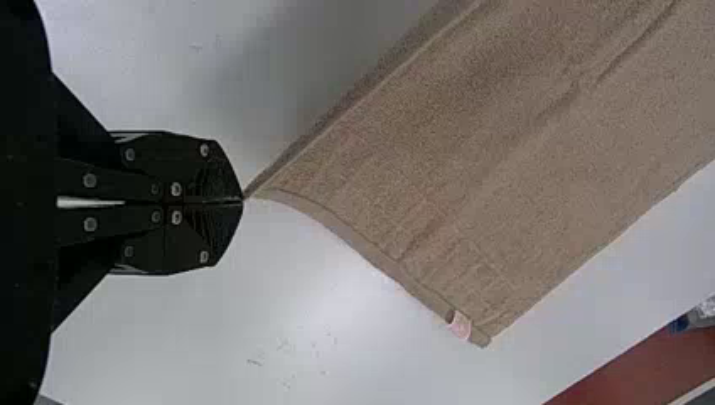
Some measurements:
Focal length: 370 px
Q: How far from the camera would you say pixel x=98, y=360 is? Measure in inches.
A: Roughly 12.0 in
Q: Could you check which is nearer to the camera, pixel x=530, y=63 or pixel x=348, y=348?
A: Pixel x=530, y=63
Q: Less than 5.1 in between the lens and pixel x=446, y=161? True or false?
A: False
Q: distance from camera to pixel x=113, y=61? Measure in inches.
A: Roughly 9.5 in
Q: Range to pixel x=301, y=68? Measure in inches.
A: Roughly 10.4 in
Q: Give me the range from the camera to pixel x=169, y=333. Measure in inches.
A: Roughly 12.2 in
